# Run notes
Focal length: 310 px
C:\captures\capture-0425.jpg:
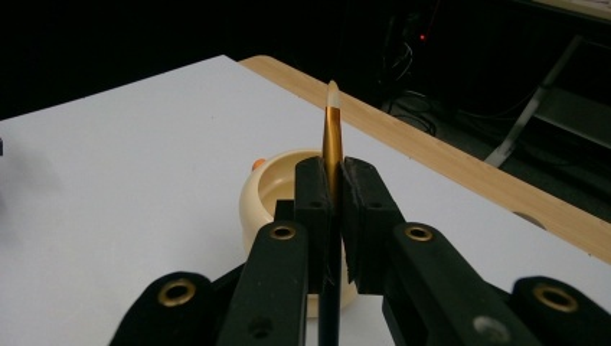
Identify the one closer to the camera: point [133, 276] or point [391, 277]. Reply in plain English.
It looks like point [391, 277] is nearer.

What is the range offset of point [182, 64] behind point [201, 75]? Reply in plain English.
About 67.0 centimetres further away.

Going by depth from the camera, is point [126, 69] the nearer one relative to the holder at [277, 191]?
No.

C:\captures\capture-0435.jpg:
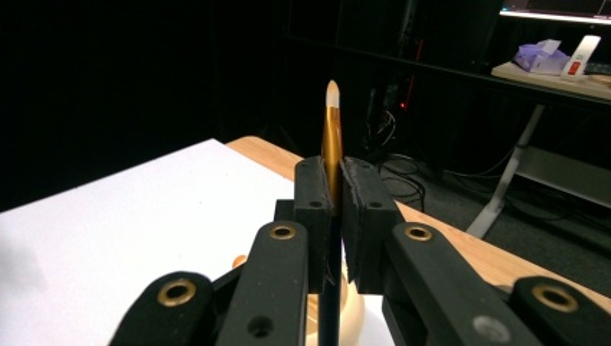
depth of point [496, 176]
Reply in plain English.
173.8 centimetres.

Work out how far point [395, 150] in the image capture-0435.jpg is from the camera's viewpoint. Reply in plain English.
202.9 centimetres.

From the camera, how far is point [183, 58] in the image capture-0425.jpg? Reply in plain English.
About 118.8 centimetres.

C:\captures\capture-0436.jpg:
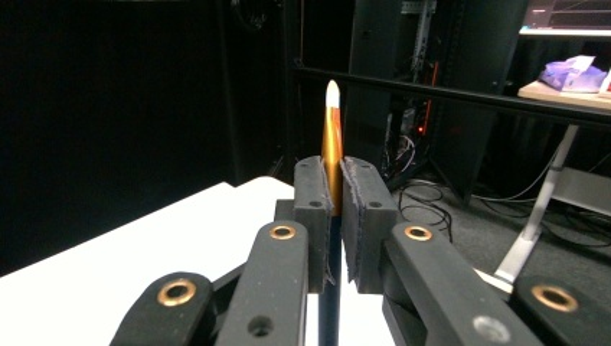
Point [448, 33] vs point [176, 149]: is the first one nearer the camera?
No.

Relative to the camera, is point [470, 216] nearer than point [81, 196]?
No.

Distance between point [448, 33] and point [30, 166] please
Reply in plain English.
Around 184.0 centimetres, point to point.

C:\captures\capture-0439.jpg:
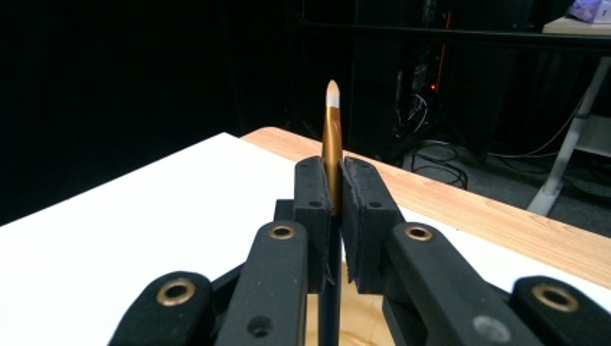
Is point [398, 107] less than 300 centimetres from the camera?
Yes.

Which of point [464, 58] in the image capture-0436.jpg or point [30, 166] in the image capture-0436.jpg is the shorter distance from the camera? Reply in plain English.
Should be point [30, 166] in the image capture-0436.jpg.

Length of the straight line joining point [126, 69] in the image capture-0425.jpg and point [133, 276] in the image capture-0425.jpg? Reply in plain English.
Around 99.2 centimetres, point to point.

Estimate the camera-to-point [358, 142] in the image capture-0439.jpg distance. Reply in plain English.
Looks like 148.9 centimetres.

